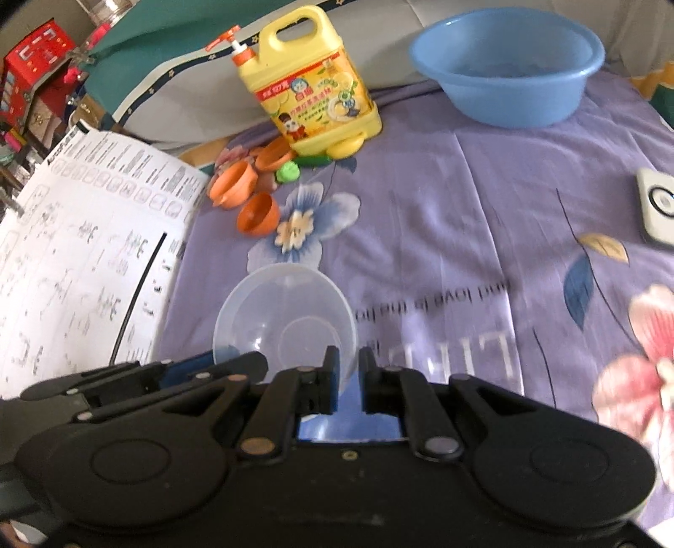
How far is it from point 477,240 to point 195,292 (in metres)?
0.403

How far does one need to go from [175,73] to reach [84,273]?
1.421ft

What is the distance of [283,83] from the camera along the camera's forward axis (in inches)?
14.39

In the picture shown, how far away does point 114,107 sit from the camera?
53.5 centimetres

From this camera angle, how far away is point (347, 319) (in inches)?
5.86

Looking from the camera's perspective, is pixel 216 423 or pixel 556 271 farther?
pixel 556 271

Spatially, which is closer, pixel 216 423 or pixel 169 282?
pixel 216 423

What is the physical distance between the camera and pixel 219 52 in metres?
0.463

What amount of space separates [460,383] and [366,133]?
0.432 m

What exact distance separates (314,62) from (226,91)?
0.841 ft

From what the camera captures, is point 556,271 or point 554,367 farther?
point 556,271

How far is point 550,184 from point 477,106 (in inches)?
5.30

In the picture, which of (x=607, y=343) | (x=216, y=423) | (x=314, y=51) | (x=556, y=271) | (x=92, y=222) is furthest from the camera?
(x=92, y=222)

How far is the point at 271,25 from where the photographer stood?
0.305 m

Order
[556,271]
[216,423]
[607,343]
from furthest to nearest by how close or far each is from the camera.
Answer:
[556,271], [607,343], [216,423]

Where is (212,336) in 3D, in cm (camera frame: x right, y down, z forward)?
(-17.8, 7.5, 38.0)

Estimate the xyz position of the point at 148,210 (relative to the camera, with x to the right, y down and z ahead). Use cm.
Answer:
(-42.7, -14.8, 56.1)

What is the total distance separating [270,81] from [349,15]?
0.678 ft

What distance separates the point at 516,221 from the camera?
269 millimetres

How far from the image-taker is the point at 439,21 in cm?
37.4

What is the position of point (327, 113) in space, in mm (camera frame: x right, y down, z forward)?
(-31, -239, 408)

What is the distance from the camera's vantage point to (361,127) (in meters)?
0.429

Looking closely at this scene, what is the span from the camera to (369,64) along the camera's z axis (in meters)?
0.443
